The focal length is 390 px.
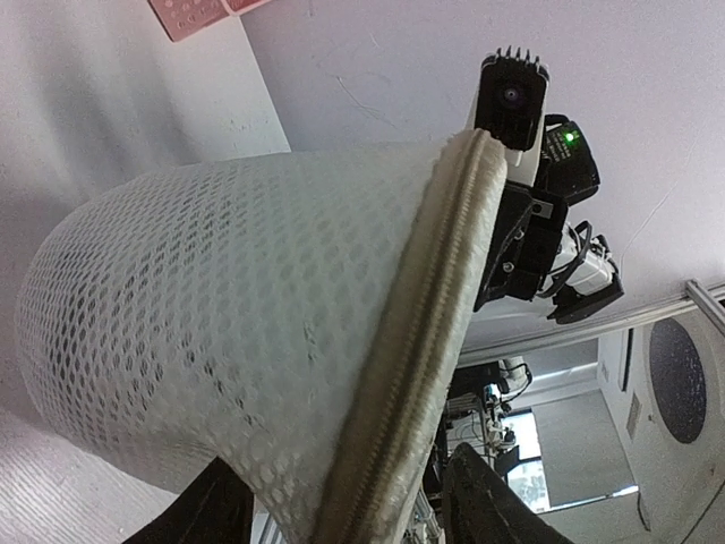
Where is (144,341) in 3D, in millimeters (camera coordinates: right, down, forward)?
(-50, 18, 82)

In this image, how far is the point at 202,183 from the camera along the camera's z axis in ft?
0.360

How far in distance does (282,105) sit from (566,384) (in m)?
5.715

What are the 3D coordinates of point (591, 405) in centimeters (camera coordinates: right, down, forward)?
(331.9, 193.5, 444.5)

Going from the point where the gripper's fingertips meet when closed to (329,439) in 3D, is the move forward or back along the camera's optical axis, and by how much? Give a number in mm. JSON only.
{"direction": "back", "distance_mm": 30}

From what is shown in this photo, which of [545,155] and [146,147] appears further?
[146,147]

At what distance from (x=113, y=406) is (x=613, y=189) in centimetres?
76.6

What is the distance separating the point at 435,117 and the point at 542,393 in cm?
550.4

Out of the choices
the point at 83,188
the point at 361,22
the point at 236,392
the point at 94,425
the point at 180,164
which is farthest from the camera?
the point at 361,22

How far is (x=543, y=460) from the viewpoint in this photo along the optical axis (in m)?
4.104

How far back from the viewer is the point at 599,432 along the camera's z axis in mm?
4072

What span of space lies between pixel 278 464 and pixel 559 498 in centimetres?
515.4

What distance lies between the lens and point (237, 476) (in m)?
0.071

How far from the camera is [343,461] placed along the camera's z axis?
0.200ft

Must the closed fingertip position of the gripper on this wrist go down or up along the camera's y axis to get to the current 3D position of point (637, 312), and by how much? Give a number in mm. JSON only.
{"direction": "down", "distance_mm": 50}

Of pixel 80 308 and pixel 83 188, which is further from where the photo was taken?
pixel 83 188

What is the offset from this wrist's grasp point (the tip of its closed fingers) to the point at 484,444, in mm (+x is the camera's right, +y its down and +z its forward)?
(1033, 1355, 2620)

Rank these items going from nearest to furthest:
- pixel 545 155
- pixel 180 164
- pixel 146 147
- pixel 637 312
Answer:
pixel 545 155, pixel 146 147, pixel 180 164, pixel 637 312

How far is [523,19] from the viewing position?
1.629 ft

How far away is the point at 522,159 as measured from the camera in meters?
0.214

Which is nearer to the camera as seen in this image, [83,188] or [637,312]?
[83,188]

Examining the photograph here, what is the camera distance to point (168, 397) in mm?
76

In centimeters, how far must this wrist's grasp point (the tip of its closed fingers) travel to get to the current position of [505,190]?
16.9

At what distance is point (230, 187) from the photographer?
0.103m

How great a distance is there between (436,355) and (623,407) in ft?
17.733

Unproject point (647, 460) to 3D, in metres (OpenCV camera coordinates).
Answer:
(3.445, 2.280, 3.214)

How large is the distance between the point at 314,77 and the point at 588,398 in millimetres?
5653
